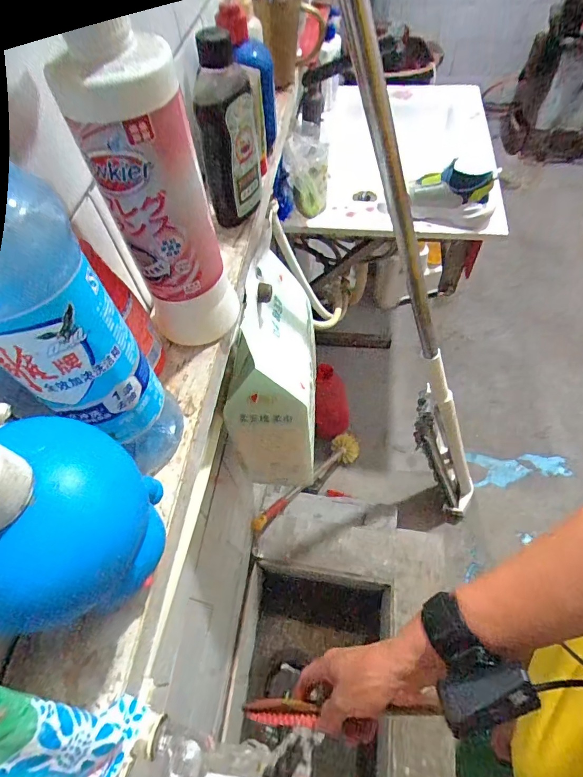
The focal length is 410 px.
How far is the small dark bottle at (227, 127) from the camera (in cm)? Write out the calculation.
Endpoints: (208, 26), (238, 225)
True span ≈ 17.7 cm
Span in the image = √((238 - 208)² + (225 - 26)²) = 201 px
Distance from the camera = focal length · true span / span in the image = 410 · 17.7 / 201 = 36.1 cm
